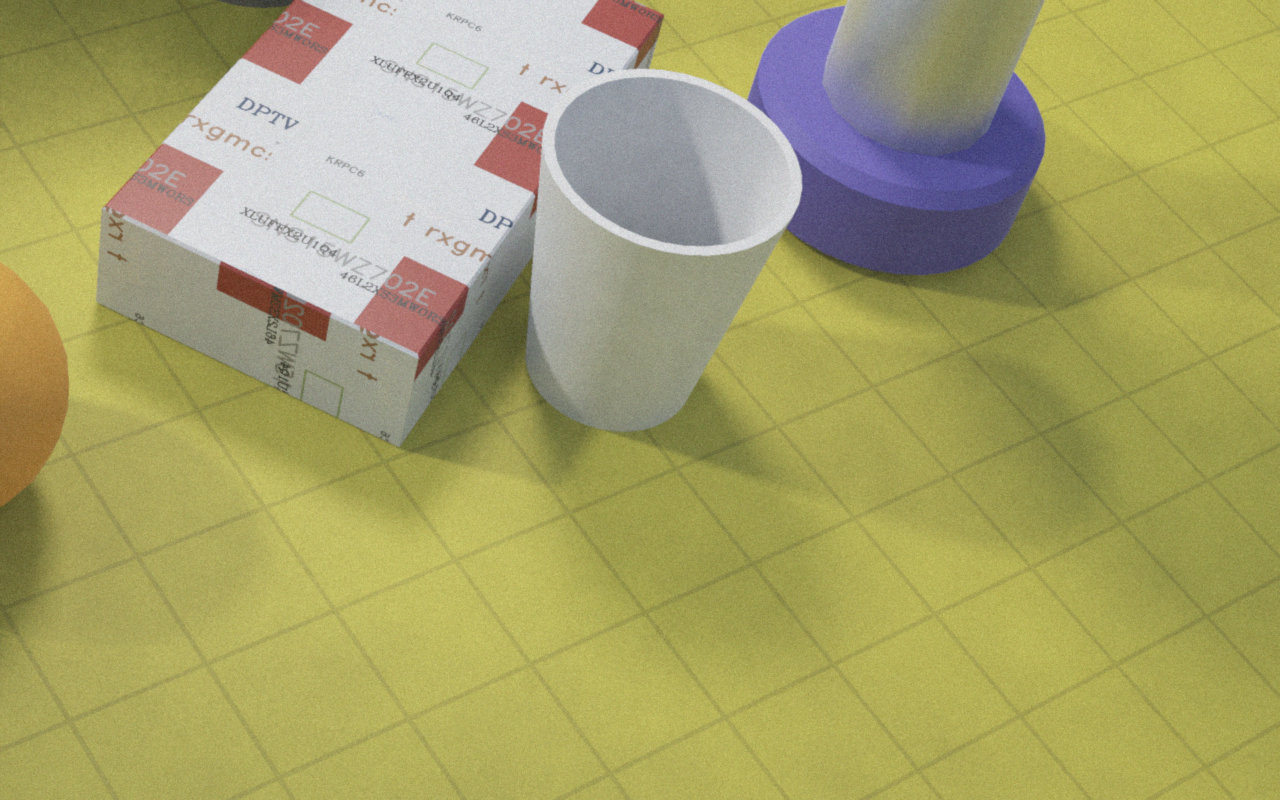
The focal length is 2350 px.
Seen from the camera, the cup near column 630, row 290 lies at a depth of 58.8 centimeters.
The box near column 358, row 193 appears at a camera distance of 62.5 centimeters.
In the depth comparison of point column 1244, row 118 and point column 779, row 216, the closer one is point column 779, row 216.
The distance between the camera and point column 571, row 37 comes out to 68.5 centimeters.
The camera sees point column 480, row 278 at a depth of 62.0 centimeters.
Between point column 29, row 381 and point column 1031, row 179, the greater distance from the camera belongs to point column 1031, row 179.
